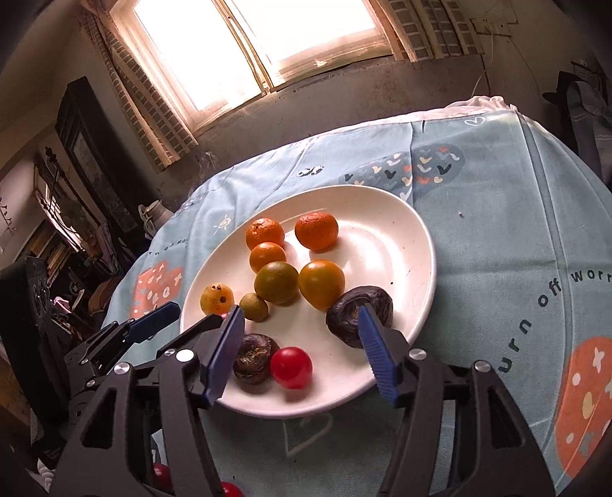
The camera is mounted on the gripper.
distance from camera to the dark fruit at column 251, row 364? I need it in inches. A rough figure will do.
6in.
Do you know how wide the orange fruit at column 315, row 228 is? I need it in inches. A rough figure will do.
2in.
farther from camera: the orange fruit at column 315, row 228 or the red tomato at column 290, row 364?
The orange fruit.
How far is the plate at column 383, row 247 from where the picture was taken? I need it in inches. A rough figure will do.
8in.
